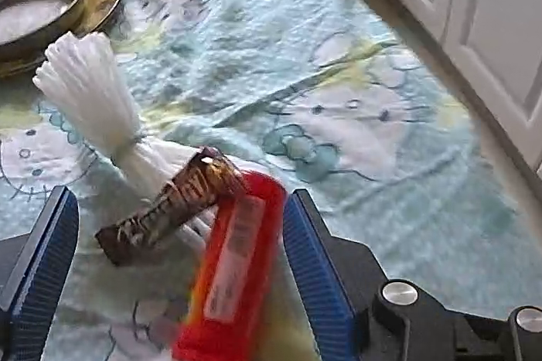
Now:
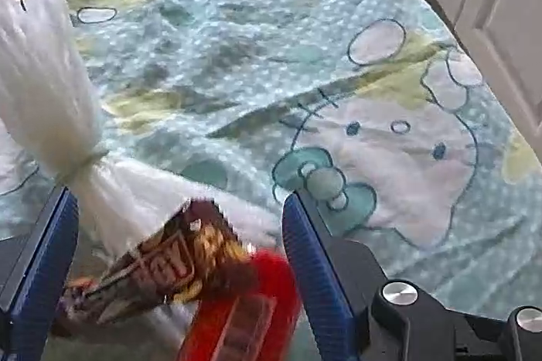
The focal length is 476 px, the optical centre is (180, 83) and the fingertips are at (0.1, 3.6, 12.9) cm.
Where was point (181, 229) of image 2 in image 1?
[198, 165]
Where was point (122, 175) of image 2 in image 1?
[157, 147]
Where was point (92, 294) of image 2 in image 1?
[144, 217]
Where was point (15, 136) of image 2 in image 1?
[77, 138]
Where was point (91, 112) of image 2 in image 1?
[133, 110]
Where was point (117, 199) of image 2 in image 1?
[155, 160]
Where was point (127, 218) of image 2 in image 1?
[163, 170]
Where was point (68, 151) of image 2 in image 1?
[119, 137]
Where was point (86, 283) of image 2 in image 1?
[138, 213]
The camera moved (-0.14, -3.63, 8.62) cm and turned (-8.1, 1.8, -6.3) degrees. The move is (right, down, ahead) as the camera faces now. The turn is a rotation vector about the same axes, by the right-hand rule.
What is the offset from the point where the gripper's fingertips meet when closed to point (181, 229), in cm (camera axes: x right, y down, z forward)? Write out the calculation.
Match in image 1: (198, 165)
Lens distortion: small
With the camera's turn undone = (198, 165) rotated by (8.1, -1.8, 6.3) degrees = (178, 98)
Parallax in y = 98 - 229 = -131 px
Pixels from centre = 98 - 83 = 15 px
Depth = (focal length * move down - pixels from centre * move ahead) / parallax = (476 * (-3.63) - 15 * 8.62) / (-131) = (-1727.88 - 129.3) / (-131) = -1857.18 / (-131) = 14.2 cm
Right of the camera = (x - centre x) * depth / focal length = (181 - 180) * 14.2 / 476 = 0.0 cm
Down from the camera = (y - centre y) * depth / focal length = (229 - 83) * 14.2 / 476 = 4.4 cm
From the fingertips = (right, down, depth) - fingertips = (0.0, 4.4, 14.2) - (0.1, 3.6, 12.9) = (-0.1, 0.8, 1.3) cm
If I closed now, would that point be between the fingertips? maybe
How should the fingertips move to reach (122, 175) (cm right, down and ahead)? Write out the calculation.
Match in image 1: (157, 147)
Lens distortion: small
With the camera's turn undone = (157, 147) rotated by (8.1, -1.8, 6.3) degrees = (139, 76)
Parallax in y = 76 - 175 = -99 px
Pixels from centre = 76 - 83 = -7 px
Depth = (focal length * move down - pixels from centre * move ahead) / parallax = (476 * (-3.63) - (-7) * 8.62) / (-99) = (-1727.88 - (-60.34)) / (-99) = -1667.54 / (-99) = 16.8 cm
Right of the camera = (x - centre x) * depth / focal length = (122 - 180) * 16.8 / 476 = -2.0 cm
Down from the camera = (y - centre y) * depth / focal length = (175 - 83) * 16.8 / 476 = 3.2 cm
From the fingertips = (right, down, depth) - fingertips = (-2.0, 3.2, 16.8) - (0.1, 3.6, 12.9) = (-2.1, -0.4, 3.9) cm
If I closed now, would that point be between the fingertips? no
